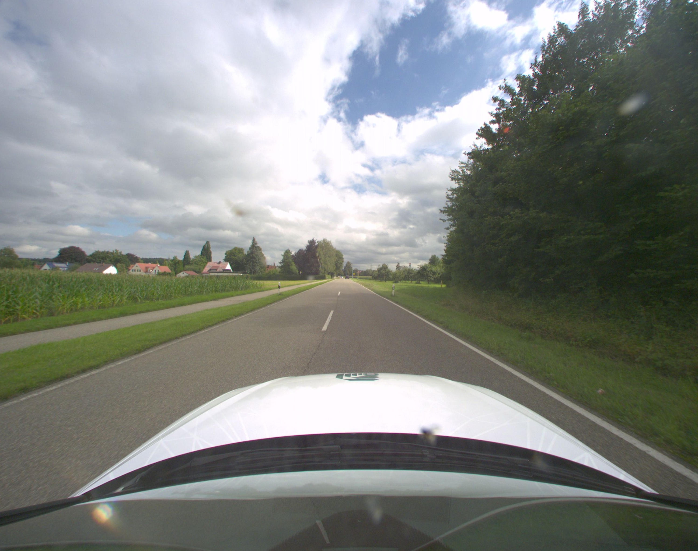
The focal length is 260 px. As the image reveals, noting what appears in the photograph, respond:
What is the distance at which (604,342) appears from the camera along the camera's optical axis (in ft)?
17.8

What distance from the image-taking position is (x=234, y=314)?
9.94 metres

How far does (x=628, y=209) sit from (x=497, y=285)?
809 centimetres

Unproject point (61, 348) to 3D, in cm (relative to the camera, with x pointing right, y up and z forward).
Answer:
(-682, -171, 610)

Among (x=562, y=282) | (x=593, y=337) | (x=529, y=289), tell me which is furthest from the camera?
(x=529, y=289)

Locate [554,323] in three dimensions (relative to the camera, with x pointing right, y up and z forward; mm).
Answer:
(5119, -1240, 6658)

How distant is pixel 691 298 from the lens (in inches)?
222

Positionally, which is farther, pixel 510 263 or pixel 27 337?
pixel 510 263

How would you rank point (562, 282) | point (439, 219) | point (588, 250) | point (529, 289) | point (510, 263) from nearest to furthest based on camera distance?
point (588, 250), point (562, 282), point (529, 289), point (510, 263), point (439, 219)

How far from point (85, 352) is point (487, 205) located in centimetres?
1387

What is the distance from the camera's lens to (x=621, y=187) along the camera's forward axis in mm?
6757

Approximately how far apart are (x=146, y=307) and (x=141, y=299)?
211 centimetres

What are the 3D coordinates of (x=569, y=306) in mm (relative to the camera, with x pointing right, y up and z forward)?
(7042, -1061, 8547)

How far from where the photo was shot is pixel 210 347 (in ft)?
18.9

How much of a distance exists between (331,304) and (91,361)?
31.1 ft

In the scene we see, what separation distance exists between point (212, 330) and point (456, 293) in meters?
18.0

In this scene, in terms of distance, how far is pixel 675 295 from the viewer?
6.45 metres

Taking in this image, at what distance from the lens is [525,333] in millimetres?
6877

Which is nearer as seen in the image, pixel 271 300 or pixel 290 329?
pixel 290 329

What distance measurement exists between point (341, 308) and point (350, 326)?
12.8 feet

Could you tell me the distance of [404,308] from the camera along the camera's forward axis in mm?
11586

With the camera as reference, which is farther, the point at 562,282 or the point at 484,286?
the point at 484,286

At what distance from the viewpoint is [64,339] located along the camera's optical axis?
727cm
